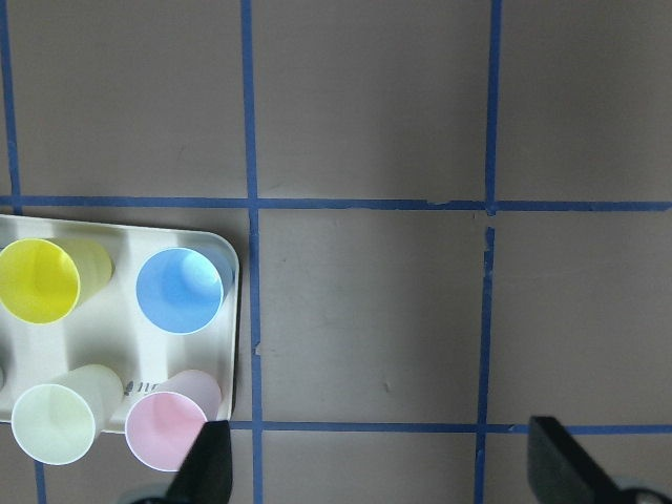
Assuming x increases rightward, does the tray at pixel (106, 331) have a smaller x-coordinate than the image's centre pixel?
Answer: yes
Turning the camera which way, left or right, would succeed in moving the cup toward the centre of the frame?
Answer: left
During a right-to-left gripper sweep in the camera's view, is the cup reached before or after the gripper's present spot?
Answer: after
